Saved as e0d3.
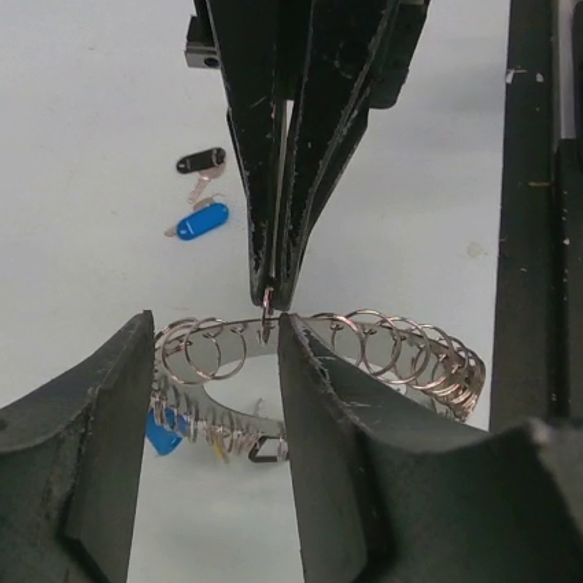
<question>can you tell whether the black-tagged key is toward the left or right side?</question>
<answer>left</answer>
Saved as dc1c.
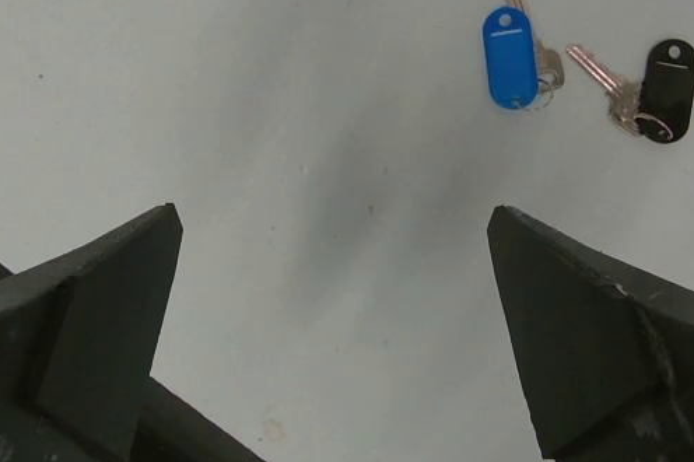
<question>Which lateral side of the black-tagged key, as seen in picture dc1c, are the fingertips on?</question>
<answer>left</answer>
